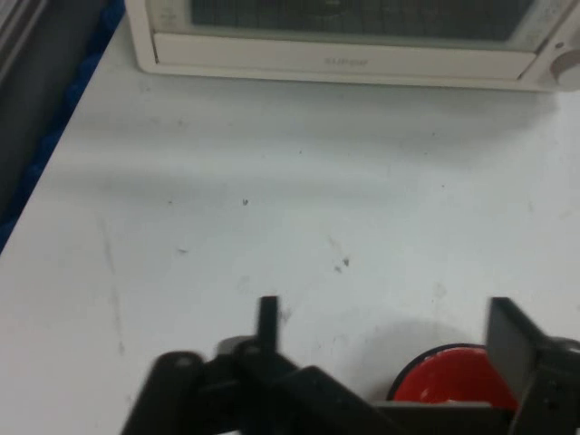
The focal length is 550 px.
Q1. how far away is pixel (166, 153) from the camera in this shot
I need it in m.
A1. Approx. 0.582 m.

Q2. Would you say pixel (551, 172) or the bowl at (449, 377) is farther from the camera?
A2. Pixel (551, 172).

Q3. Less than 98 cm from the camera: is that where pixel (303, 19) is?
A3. Yes.

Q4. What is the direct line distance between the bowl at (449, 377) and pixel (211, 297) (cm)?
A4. Approx. 22.5 cm.

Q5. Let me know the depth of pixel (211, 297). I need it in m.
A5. Approx. 0.516 m.

